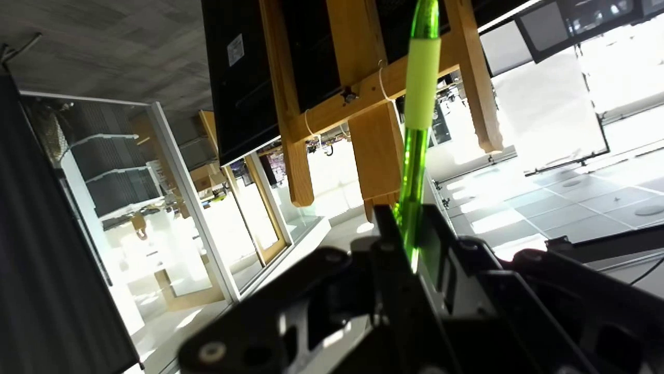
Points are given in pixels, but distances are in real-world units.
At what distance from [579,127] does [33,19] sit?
3.688 metres

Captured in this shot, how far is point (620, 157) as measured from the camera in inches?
218.66

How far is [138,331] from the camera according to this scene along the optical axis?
3659 millimetres

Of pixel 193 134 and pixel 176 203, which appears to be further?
pixel 193 134

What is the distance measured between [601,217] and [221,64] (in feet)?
14.768

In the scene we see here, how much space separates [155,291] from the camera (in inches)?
162.37

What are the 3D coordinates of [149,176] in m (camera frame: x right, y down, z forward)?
(-2.002, -0.121, 4.114)

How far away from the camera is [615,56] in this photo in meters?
4.999

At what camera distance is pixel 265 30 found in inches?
41.90

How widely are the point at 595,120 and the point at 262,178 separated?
4.861 metres

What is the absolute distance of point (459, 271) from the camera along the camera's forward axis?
0.115 meters

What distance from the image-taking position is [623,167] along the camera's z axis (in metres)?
5.253

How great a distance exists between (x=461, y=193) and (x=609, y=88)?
8.693 feet

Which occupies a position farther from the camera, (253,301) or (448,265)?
(448,265)

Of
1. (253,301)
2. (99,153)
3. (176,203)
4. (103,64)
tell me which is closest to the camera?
(253,301)

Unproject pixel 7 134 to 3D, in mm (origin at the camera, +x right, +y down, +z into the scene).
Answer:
(-1835, -298, 2133)

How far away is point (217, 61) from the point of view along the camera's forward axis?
1.378 meters

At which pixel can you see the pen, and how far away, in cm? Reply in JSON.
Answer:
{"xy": [421, 85], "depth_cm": 14.3}
